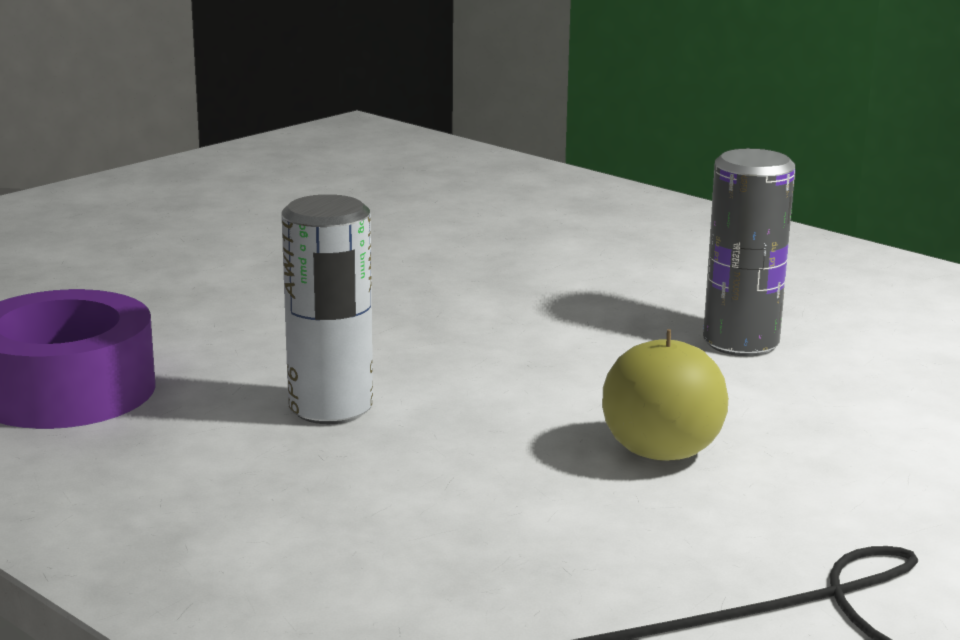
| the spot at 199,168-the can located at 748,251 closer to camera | the can located at 748,251 |
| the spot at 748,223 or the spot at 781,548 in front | the spot at 781,548 |
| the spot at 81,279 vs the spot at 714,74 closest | the spot at 81,279 |
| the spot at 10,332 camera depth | 103 centimeters |
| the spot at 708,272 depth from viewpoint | 109 centimeters |
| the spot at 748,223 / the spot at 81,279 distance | 51 centimeters |
